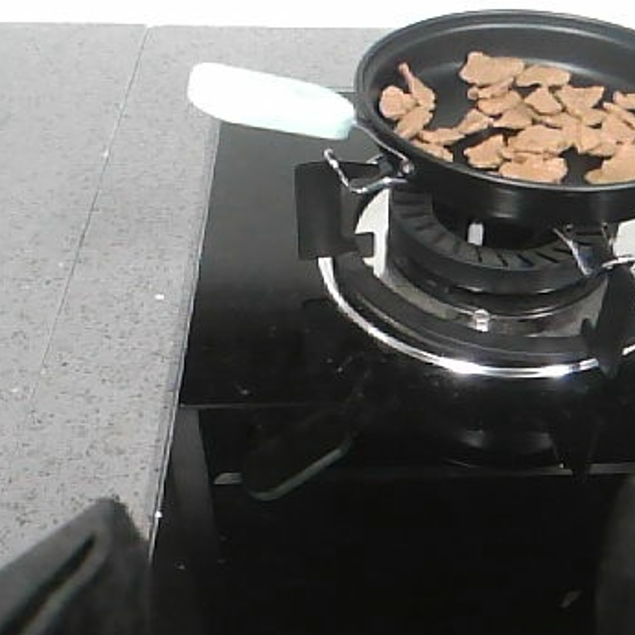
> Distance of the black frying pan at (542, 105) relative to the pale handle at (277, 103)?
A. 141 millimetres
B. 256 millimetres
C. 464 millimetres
A.
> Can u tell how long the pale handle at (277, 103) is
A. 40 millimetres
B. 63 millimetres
B.
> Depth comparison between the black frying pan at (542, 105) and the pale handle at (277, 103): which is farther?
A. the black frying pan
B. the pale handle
A.
